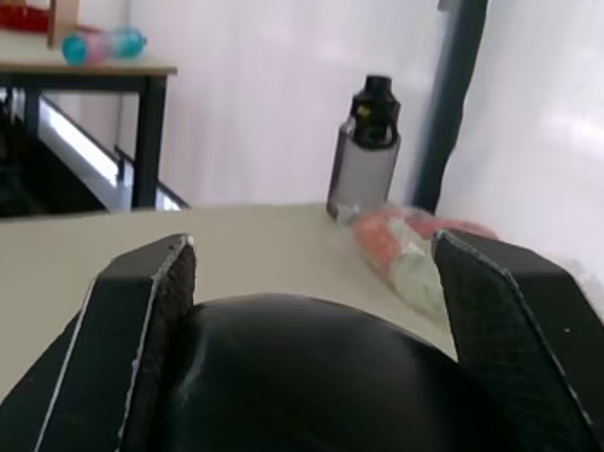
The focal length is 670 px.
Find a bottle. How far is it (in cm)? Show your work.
Position in the image: (370, 140)
Endpoints: (337, 145), (398, 156)
Size in pixels = √((398 − 337)² + (156 − 145)²) = 62 px
Real size ≈ 8.7 cm
Distance from the camera = focal length × real size ÷ size in pixels = 670 × 8.7 ÷ 62 = 94.0 cm
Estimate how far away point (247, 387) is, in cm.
6.9
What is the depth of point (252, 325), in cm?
7.7
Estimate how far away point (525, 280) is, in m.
0.074
